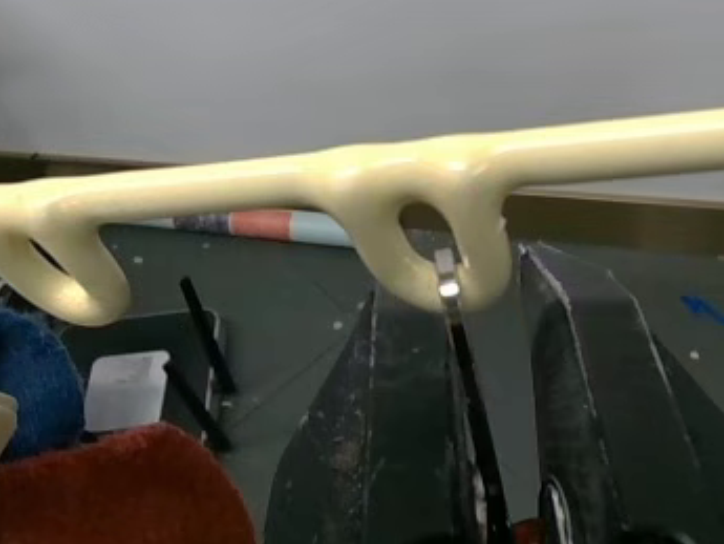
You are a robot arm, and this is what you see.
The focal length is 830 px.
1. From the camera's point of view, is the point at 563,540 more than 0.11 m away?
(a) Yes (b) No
b
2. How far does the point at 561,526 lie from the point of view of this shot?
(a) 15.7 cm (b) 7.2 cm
b
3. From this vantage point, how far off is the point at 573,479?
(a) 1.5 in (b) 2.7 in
b
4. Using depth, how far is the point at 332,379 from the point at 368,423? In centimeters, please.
0.7 cm
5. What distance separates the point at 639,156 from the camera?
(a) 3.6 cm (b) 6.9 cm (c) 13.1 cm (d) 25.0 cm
b
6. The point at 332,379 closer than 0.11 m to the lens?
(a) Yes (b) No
a
